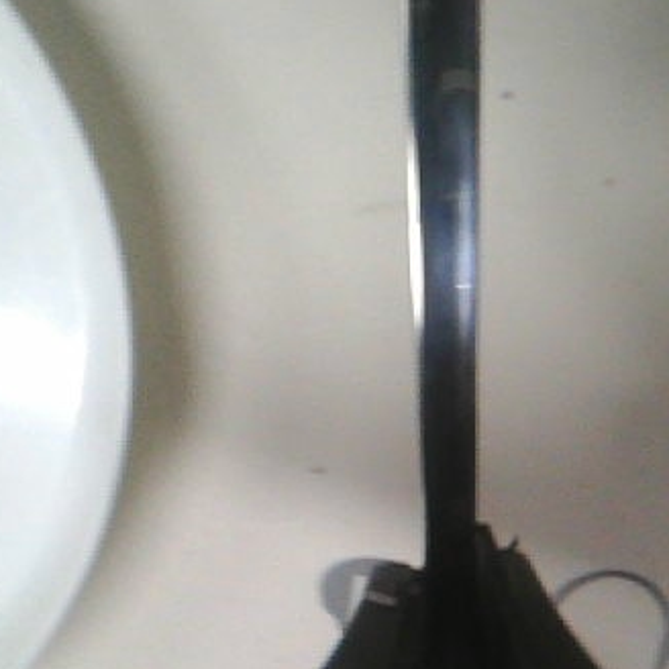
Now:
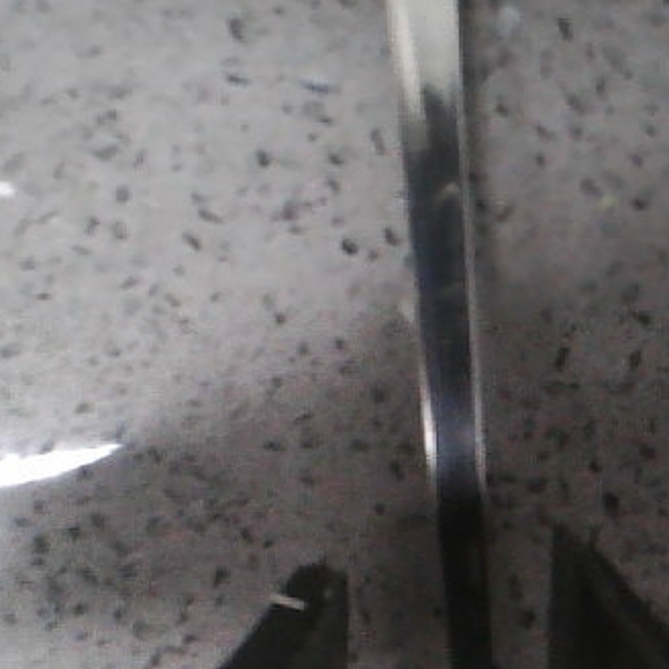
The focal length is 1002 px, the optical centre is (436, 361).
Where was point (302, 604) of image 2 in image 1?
on the gripper
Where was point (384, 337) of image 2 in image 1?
out of view
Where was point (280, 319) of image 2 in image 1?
out of view
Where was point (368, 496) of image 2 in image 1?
out of view
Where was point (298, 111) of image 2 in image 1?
out of view
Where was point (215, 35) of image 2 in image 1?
out of view
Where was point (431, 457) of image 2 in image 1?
out of view
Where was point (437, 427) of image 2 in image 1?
out of view
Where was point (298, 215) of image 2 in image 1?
out of view
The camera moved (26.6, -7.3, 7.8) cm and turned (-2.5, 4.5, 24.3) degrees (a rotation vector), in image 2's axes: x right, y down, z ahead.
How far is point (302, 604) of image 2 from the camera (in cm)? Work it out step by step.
Same point in image 1: it moves with the camera, so can't triangulate
Estimated depth ≈ 10.1 cm
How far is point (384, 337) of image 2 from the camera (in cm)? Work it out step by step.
Same point in image 1: out of view, so can't triangulate
Estimated depth ≈ 12.8 cm
